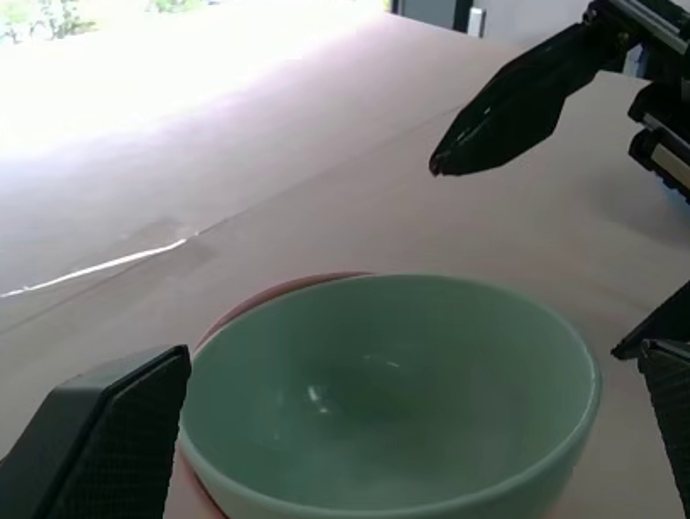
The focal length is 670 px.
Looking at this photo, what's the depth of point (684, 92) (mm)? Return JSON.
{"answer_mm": 205}
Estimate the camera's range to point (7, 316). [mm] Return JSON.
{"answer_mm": 345}
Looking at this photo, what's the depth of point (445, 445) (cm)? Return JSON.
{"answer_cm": 24.0}
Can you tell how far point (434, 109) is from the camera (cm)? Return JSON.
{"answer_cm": 58.7}
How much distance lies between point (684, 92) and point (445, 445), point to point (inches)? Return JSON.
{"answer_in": 5.6}
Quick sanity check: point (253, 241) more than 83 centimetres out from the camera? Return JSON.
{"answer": false}
